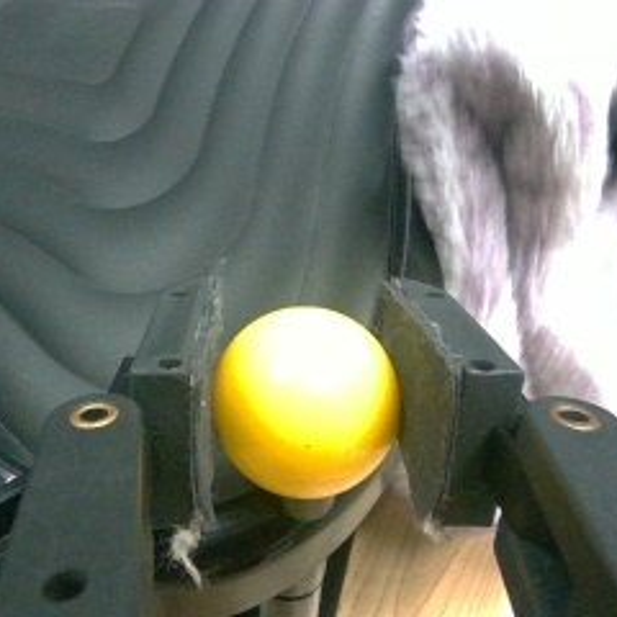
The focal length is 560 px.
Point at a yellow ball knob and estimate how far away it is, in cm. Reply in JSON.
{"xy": [307, 402], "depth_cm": 8.3}
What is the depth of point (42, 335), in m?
0.144
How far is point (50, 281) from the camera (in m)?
0.154
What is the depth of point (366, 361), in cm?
8.9
